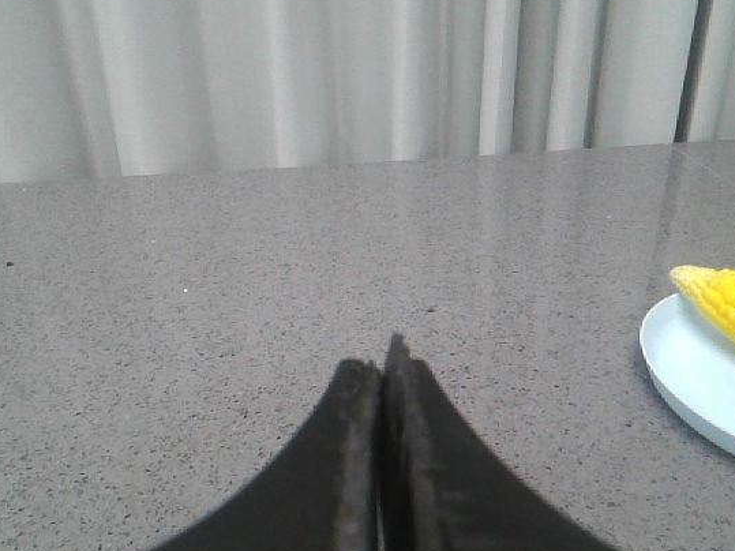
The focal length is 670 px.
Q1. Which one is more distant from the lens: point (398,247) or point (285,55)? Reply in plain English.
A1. Point (285,55).

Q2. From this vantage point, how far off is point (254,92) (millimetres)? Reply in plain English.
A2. Its depth is about 733 mm.

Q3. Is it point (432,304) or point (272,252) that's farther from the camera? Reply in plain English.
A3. It's point (272,252).

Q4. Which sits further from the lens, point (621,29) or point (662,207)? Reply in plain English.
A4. Looks like point (621,29).

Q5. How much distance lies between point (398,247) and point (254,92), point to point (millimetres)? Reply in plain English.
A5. roughly 284 mm

